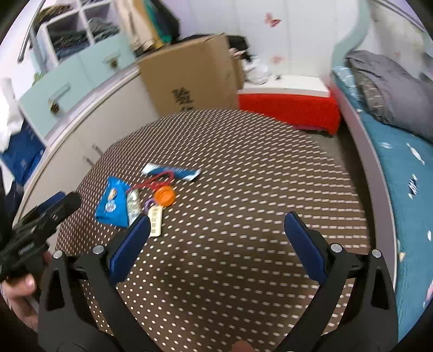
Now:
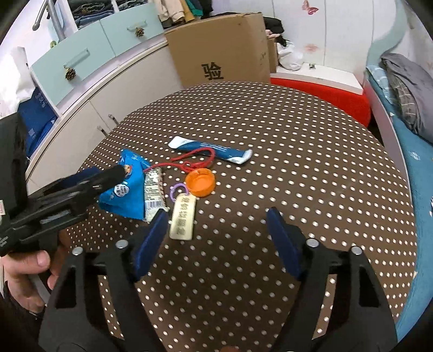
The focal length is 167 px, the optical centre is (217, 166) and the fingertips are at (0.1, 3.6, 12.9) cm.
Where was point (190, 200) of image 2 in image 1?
[158, 210]
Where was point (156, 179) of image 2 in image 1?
[134, 197]
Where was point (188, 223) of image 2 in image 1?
[157, 225]
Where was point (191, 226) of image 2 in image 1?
[159, 227]
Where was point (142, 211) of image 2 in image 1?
[126, 221]
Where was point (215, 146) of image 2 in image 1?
[174, 169]
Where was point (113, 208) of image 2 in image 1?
[106, 220]
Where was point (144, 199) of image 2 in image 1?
[127, 213]
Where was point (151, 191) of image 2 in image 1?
[132, 206]
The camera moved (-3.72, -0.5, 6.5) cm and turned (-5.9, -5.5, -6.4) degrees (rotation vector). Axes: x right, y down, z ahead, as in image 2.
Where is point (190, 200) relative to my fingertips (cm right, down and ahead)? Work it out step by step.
Match in image 1: (158, 210)
Lens distortion: too large to triangulate
Depth ≈ 16.1 cm
Right of the camera = (x − centre x) × depth / focal length = (190 − 217) × 16.1 / 167 = -2.6 cm
Down from the camera = (y − centre y) × depth / focal length = (200 − 166) × 16.1 / 167 = 3.3 cm
From the fingertips = (right, down, depth) − fingertips = (-2.6, 3.3, 16.1) − (0.1, 3.6, 12.9) = (-2.7, -0.3, 3.2) cm
If I closed now, would that point be between the fingertips? no
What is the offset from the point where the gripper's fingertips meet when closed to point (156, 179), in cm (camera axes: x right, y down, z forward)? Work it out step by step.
Match in image 1: (134, 197)
Lens distortion: too large to triangulate
Depth ≈ 18.4 cm
Right of the camera ≈ -7.1 cm
Down from the camera ≈ 1.4 cm
From the fingertips = (right, down, depth) − fingertips = (-7.1, 1.4, 18.4) − (0.1, 3.6, 12.9) = (-7.2, -2.2, 5.5) cm
If I closed now, would that point be between the fingertips? no
